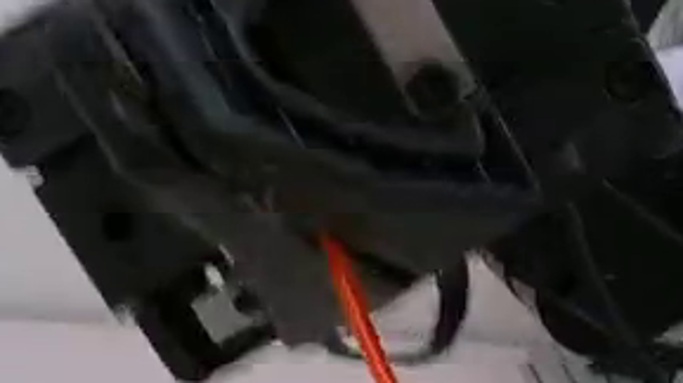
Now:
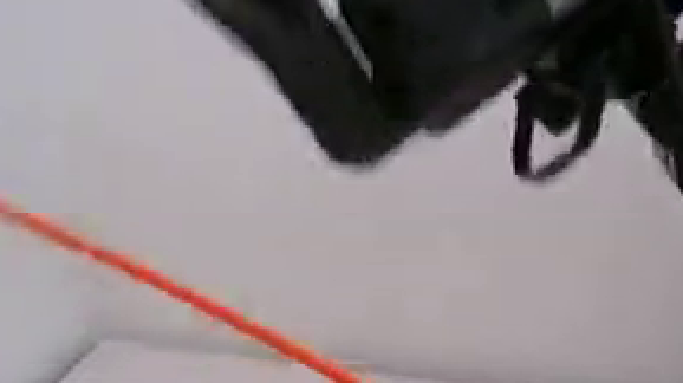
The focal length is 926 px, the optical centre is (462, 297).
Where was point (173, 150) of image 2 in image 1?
out of view
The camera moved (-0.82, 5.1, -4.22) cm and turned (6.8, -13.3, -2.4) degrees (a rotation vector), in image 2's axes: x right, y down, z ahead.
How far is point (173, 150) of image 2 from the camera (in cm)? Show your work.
Same point in image 1: out of view, so can't triangulate
Depth ~ 93.3 cm
